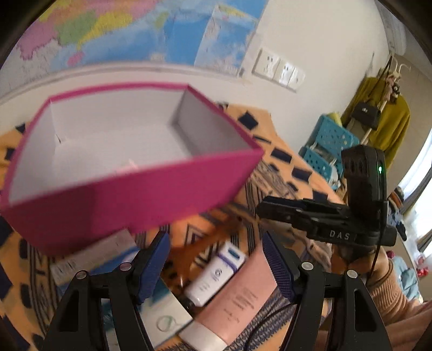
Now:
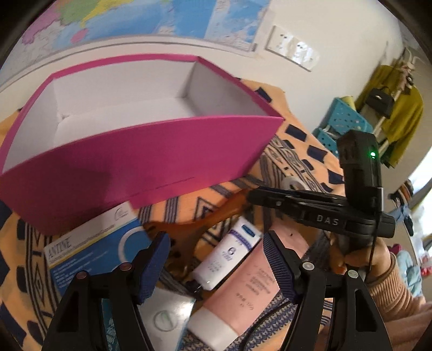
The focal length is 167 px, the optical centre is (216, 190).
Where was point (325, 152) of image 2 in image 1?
[310, 173]
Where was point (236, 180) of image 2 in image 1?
[223, 207]
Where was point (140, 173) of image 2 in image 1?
[137, 207]
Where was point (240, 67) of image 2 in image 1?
[227, 93]
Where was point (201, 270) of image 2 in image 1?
[192, 289]
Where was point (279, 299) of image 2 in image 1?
[264, 313]
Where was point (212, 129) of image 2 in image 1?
[198, 169]
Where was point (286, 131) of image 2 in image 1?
[272, 154]
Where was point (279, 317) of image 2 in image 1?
[265, 329]
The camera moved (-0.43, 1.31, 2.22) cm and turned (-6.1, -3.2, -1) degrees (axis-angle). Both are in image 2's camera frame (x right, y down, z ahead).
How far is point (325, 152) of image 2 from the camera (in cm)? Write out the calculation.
Match in image 1: (310, 173)
Lens distortion: too large to triangulate
Depth by eye ≈ 36.6 cm
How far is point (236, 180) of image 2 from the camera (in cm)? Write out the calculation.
Match in image 1: (223, 207)
Lens distortion: small
Corrected for the turn = (223, 207) rotated by (6.1, 3.2, 1) degrees = (232, 189)
Shift in y = 189 - 180 = 9 px, too small to triangulate
Depth by eye ≈ 23.3 cm
